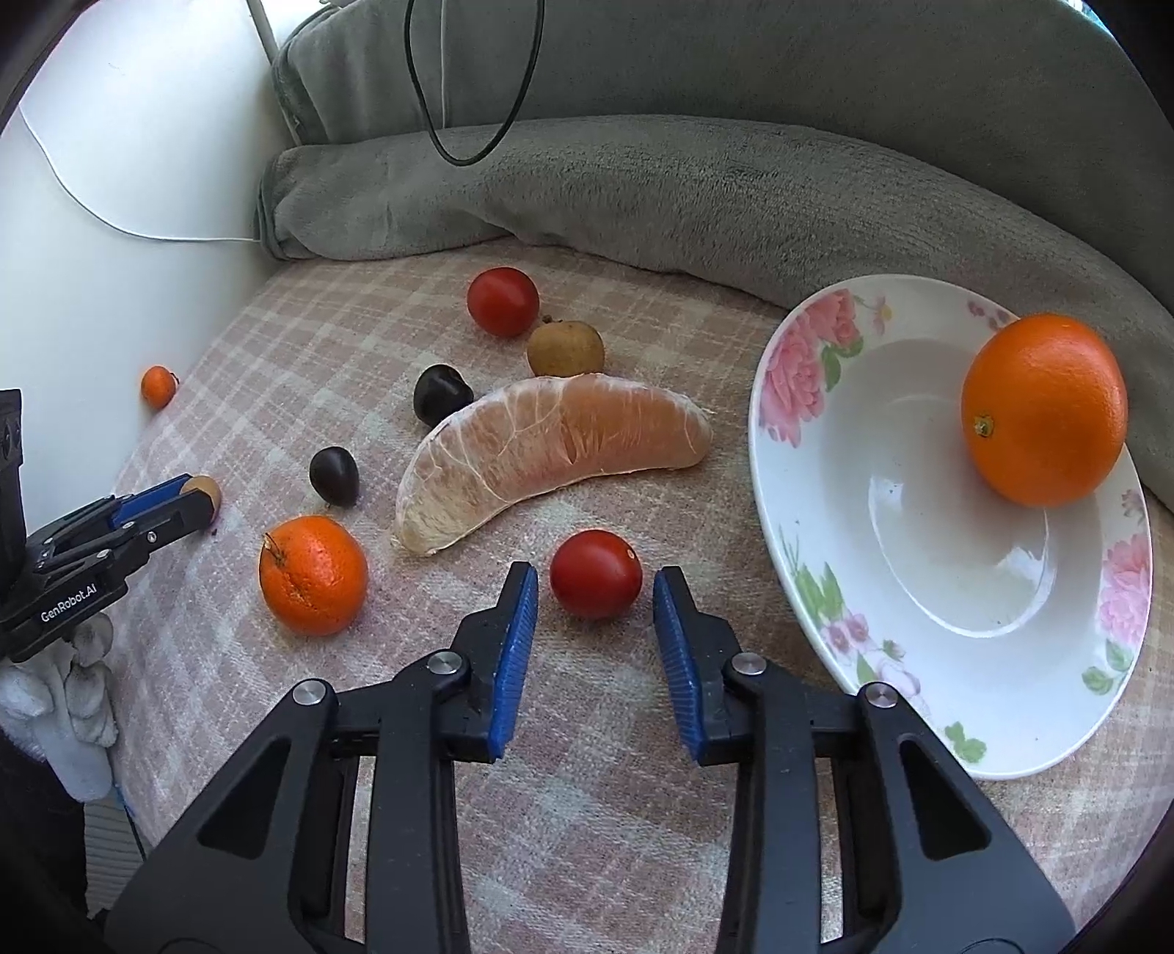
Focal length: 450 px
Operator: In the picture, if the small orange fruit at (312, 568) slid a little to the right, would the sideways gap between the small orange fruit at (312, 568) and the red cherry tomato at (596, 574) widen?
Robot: no
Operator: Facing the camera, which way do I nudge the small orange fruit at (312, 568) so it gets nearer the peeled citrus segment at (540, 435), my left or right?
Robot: left
